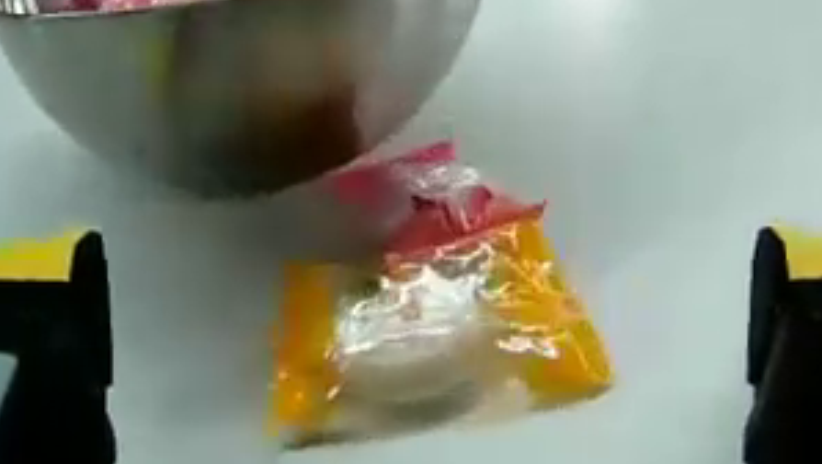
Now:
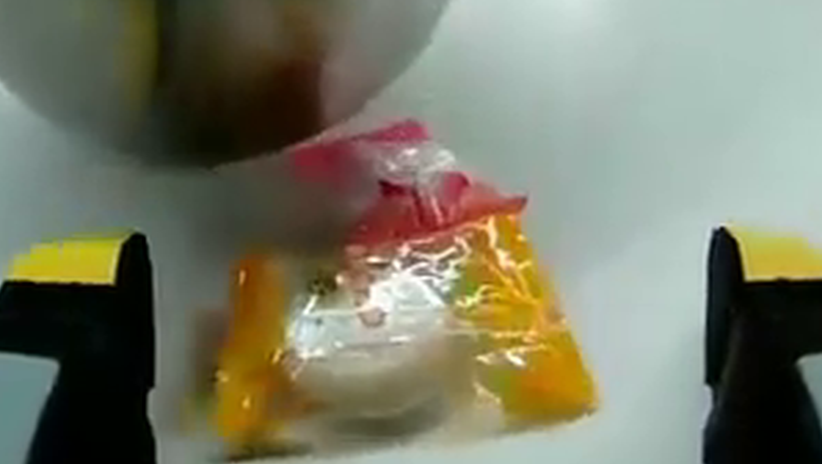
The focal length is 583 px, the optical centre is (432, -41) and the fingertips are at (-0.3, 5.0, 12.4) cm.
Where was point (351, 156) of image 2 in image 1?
[386, 177]
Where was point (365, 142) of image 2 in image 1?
[400, 164]
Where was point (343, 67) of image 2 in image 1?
[373, 100]
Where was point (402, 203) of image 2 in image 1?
[433, 216]
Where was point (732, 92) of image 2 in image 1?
[743, 99]
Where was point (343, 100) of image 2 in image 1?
[374, 130]
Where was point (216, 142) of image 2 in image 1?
[257, 173]
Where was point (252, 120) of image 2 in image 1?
[288, 153]
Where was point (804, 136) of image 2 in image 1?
[814, 136]
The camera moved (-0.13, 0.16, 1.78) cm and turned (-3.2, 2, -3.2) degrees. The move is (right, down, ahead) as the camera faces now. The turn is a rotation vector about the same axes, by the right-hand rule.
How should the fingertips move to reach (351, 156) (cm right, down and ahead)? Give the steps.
Same point in image 1: (386, 177)
Lens distortion: too large to triangulate
Depth ≈ 16.2 cm
Right of the camera ≈ -2.3 cm
Down from the camera ≈ 5.7 cm
From the fingertips = (right, down, depth) - fingertips = (-2.3, 5.7, 16.2) - (-0.3, 5.0, 12.4) = (-2.0, 0.7, 3.8) cm
Would the fingertips close on that exact spot? no
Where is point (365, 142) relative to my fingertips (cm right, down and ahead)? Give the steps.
Same point in image 1: (400, 164)
Lens distortion: too large to triangulate
Depth ≈ 17.0 cm
Right of the camera ≈ -2.0 cm
Down from the camera ≈ 5.5 cm
From the fingertips = (right, down, depth) - fingertips = (-2.0, 5.5, 17.0) - (-0.3, 5.0, 12.4) = (-1.7, 0.5, 4.6) cm
Would the fingertips close on that exact spot? no
